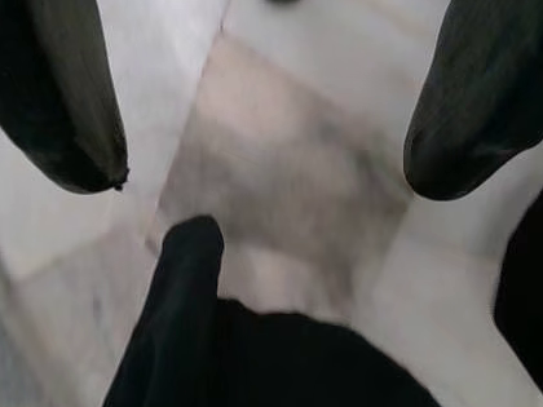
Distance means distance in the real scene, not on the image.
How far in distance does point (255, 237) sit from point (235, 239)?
2.6 centimetres

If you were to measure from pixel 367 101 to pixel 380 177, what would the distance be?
0.099 meters

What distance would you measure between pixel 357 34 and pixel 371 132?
0.119 m

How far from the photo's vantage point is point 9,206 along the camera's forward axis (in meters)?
0.661

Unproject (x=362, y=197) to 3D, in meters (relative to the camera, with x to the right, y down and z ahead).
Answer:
(0.118, -0.008, 0.674)

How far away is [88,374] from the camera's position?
2.396ft

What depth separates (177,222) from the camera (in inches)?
26.35

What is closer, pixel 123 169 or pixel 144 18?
pixel 123 169

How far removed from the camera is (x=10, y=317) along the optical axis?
703 mm

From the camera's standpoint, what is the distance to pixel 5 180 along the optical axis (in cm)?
65.2

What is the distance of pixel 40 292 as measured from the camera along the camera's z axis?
0.694 metres

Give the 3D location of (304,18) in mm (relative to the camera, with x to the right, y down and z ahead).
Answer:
(38, -216, 610)

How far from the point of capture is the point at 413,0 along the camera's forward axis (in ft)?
1.989

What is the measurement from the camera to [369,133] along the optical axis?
65.2 centimetres

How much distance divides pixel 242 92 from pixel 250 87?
0.037ft

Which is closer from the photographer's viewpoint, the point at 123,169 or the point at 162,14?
the point at 123,169

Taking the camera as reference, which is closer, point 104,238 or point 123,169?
point 123,169

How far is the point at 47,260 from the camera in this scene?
0.682m

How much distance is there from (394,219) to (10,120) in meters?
0.647

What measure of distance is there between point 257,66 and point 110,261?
0.320 metres

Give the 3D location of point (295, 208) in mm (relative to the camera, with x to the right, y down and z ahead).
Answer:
(31, 7, 673)
